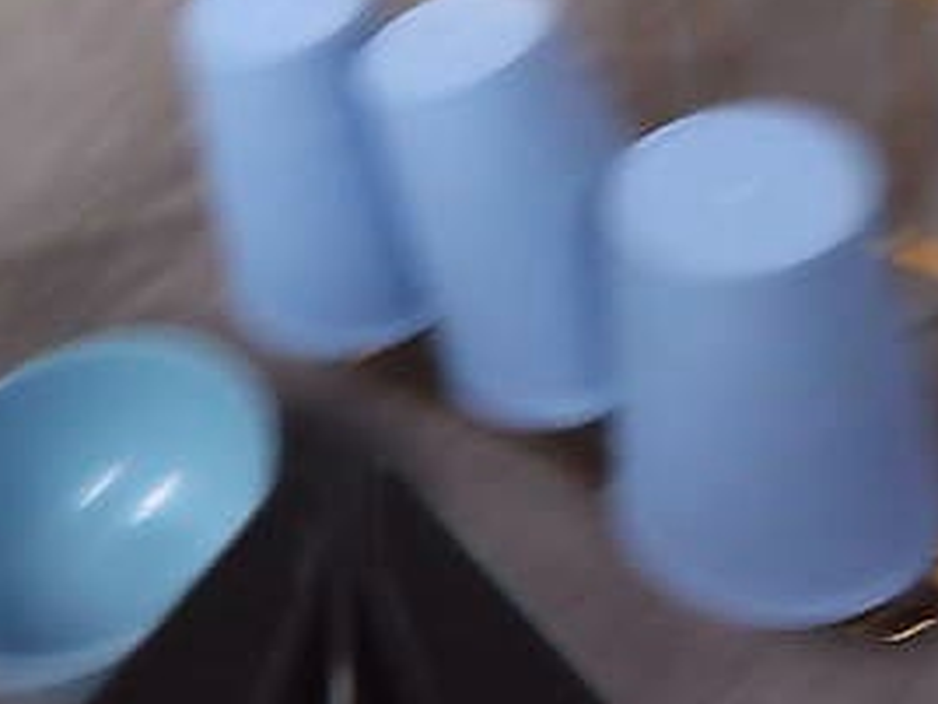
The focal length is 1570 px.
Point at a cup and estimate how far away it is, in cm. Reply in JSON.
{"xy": [782, 495], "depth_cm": 36.3}
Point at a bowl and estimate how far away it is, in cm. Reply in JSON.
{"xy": [50, 523], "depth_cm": 50.7}
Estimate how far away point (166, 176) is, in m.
0.657
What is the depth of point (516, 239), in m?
0.419
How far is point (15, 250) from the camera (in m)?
0.649
